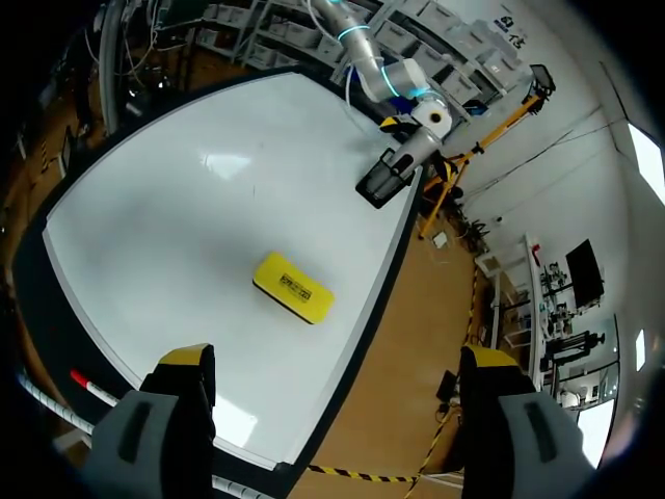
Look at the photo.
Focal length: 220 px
[INFO] the eraser at (294, 287) distance from lens: 282 millimeters
[INFO] larger camera distance point (399, 410) or point (493, 186): Point (493, 186)
[INFO] less depth (point (479, 205) vs point (299, 418)): Point (299, 418)
[INFO] closest to lens, point (362, 108) or point (520, 221): Point (362, 108)
[INFO] lens-to-point (294, 426) distance: 225 millimeters
[INFO] straight-line distance point (299, 418) to the eraser at (294, 287): 186 millimeters
